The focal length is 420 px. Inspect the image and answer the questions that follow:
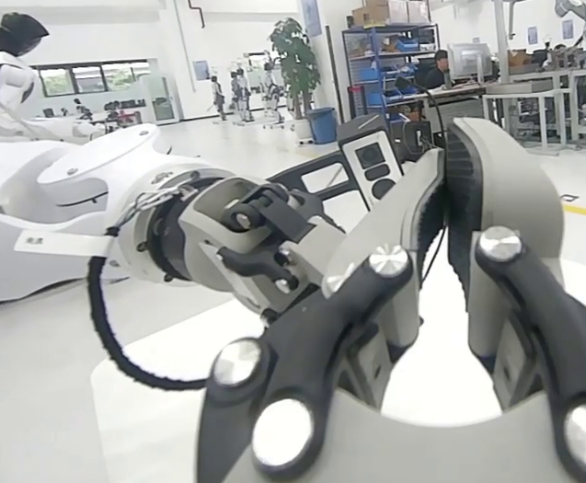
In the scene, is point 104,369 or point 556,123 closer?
point 104,369

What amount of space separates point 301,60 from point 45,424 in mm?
3775

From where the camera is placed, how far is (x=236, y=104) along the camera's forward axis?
720.6 centimetres

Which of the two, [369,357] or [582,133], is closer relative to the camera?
[369,357]

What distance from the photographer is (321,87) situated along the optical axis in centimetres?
466.0

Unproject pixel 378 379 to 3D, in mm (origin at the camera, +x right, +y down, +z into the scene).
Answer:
(19, 29, 94)

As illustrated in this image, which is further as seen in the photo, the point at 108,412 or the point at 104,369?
the point at 104,369

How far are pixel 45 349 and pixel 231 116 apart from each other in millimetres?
5553

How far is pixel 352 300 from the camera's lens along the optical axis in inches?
3.40

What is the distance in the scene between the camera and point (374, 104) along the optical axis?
4.304 m

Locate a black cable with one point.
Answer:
(107, 341)

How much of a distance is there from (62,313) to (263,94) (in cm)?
485.4

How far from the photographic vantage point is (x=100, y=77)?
770.3cm

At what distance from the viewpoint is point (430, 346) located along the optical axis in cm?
52.4

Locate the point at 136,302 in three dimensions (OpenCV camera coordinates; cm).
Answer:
(-72.8, 26.2, 265.0)

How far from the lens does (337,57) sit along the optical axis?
4198mm

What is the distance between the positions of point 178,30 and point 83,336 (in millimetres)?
6385

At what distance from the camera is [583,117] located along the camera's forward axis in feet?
10.660
